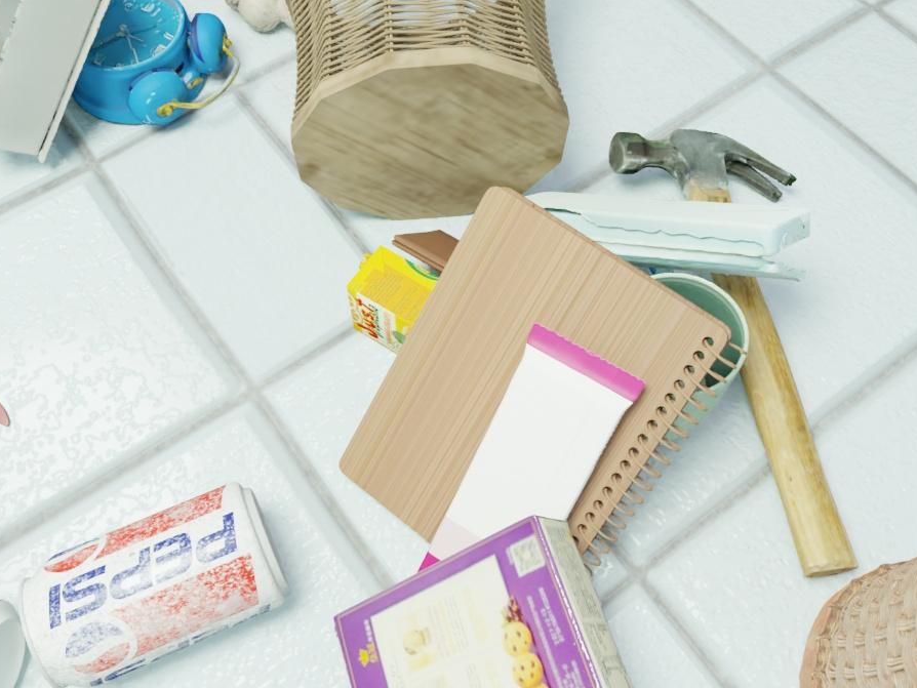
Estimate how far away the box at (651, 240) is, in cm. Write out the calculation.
Endpoints: (527, 197), (810, 220)
Real size ~ 18.5 cm
Size in pixels = sqrt((810 - 527)**2 + (220 - 197)**2) = 284 px
Focal length ~ 940 px
Distance from the camera = focal length * real size / size in pixels = 940 * 18.5 / 284 = 61.2 cm
